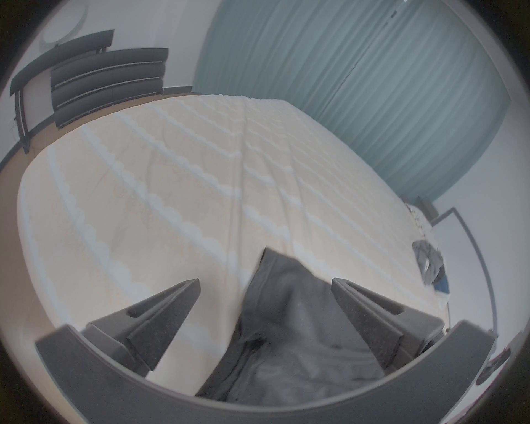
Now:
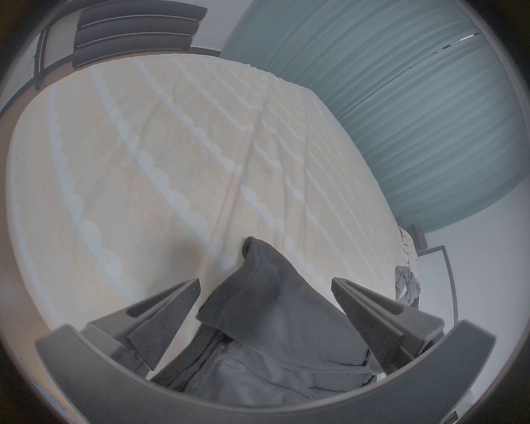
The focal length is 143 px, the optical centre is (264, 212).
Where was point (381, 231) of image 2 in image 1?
[386, 213]
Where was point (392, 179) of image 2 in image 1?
[385, 160]
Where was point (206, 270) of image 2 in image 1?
[228, 284]
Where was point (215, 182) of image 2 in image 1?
[219, 208]
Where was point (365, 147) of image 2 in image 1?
[350, 138]
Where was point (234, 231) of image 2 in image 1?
[245, 245]
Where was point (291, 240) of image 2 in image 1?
[298, 242]
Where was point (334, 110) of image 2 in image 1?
[311, 111]
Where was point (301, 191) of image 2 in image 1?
[297, 196]
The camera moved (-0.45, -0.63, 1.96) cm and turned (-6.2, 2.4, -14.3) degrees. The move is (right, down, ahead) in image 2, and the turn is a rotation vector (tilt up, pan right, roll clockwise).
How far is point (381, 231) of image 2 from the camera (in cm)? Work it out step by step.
Same point in image 1: (386, 213)
Lens distortion: too large to triangulate
Depth ~ 51.2 cm
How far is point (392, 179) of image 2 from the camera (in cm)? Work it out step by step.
Same point in image 1: (385, 160)
Lens distortion: too large to triangulate
Depth ~ 115.4 cm
